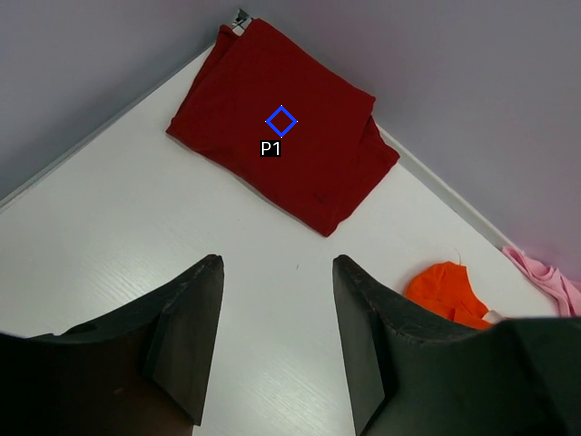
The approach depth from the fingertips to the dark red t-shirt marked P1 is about 320 mm.
